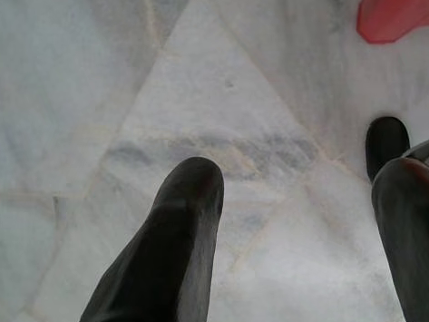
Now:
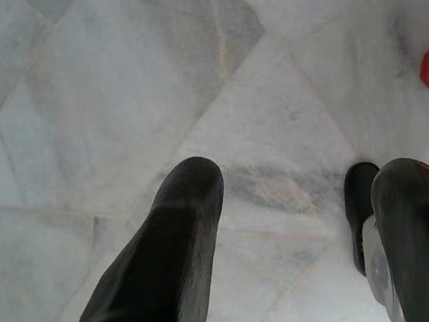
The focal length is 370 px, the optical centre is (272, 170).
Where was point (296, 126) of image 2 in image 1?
[233, 93]
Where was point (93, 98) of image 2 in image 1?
[32, 80]
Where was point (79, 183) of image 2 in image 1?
[33, 166]
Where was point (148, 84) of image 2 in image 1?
[82, 61]
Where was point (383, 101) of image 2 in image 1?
[319, 59]
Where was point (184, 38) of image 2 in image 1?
[111, 9]
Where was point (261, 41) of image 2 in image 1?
[189, 5]
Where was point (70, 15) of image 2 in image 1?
out of view
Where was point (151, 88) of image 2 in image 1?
[87, 65]
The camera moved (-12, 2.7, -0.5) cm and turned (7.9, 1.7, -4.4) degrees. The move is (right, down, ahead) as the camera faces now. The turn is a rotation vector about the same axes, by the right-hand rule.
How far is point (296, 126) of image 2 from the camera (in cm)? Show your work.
In image 1: (233, 93)
Lens distortion: small
Without the rotation = (233, 93) rotated by (-7.9, -1.7, 4.4) degrees = (227, 142)
Shift in x = 227 - 296 = -69 px
Pixels from centre = 227 - 272 = -45 px
Depth = (focal length · move right - pixels from centre · move ahead) / shift = (370 · (-12) - (-45) · (-0.5)) / (-69) = (-4440 - 22.5) / (-69) = -4462.5 / (-69) = 64.7 cm
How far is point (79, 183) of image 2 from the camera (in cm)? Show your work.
In image 1: (33, 166)
Lens distortion: small
Without the rotation = (33, 166) rotated by (-7.9, -1.7, 4.4) degrees = (15, 198)
Shift in x = 15 - 79 = -64 px
Pixels from centre = 15 - 272 = -257 px
Depth = (focal length · move right - pixels from centre · move ahead) / shift = (370 · (-12) - (-257) · (-0.5)) / (-64) = (-4440 - 128.5) / (-64) = -4568.5 / (-64) = 71.4 cm
